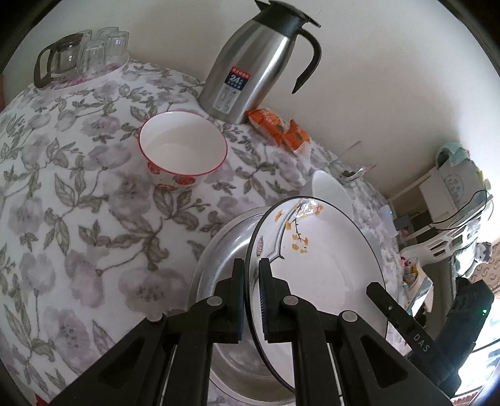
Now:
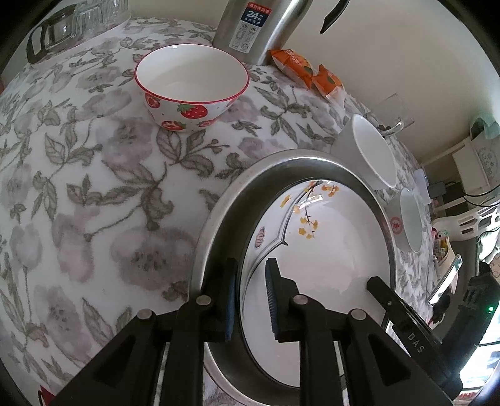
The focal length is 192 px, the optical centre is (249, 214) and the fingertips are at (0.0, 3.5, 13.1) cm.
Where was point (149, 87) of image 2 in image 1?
[150, 153]
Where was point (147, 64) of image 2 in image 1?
[148, 130]
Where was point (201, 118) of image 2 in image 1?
[190, 184]
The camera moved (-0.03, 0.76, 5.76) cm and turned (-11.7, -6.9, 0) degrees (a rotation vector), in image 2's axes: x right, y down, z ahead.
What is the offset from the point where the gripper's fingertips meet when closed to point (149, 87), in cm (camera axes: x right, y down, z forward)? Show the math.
In image 1: (150, 153)
Lens distortion: too large to triangulate
Depth ≈ 16.0 cm
Right of the camera ≈ -11.3 cm
Down from the camera ≈ -14.5 cm
From the fingertips = (right, down, depth) - fingertips = (-11.3, -14.5, 16.0) - (0.0, 3.5, 13.1) = (-11.3, -18.0, 2.9) cm
Between the fingers? no
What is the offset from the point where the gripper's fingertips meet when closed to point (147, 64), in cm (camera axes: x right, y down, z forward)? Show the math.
In image 1: (148, 130)
Lens distortion: too large to triangulate
Depth ≈ 13.0 cm
Right of the camera ≈ -10.4 cm
Down from the camera ≈ -15.4 cm
From the fingertips = (right, down, depth) - fingertips = (-10.4, -15.4, 13.0) - (0.0, 3.5, 13.1) = (-10.4, -18.9, -0.1) cm
Between the fingers? no
